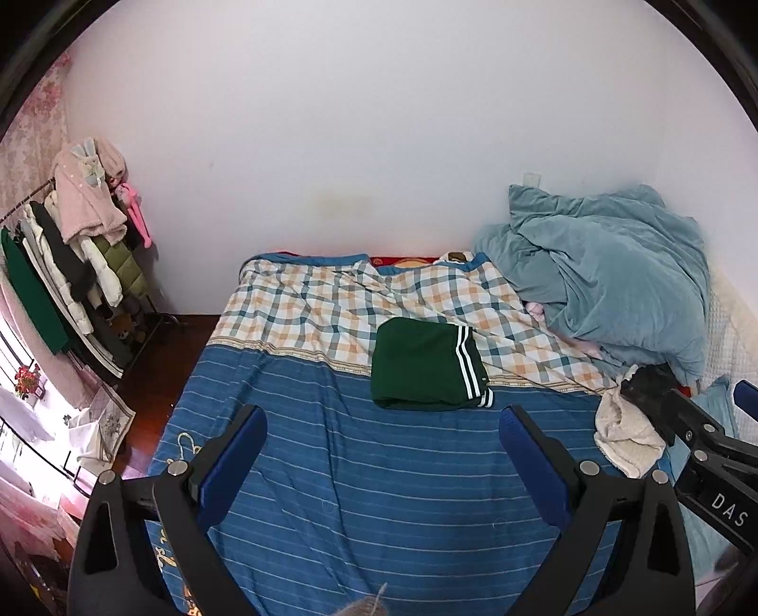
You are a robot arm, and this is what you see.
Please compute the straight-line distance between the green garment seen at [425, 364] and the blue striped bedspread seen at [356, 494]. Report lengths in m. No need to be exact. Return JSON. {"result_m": 0.38}
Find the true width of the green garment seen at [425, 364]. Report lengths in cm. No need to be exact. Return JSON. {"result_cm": 30}
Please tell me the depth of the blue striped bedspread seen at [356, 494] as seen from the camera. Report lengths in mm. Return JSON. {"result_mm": 570}
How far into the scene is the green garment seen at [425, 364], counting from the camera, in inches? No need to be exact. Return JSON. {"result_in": 30}
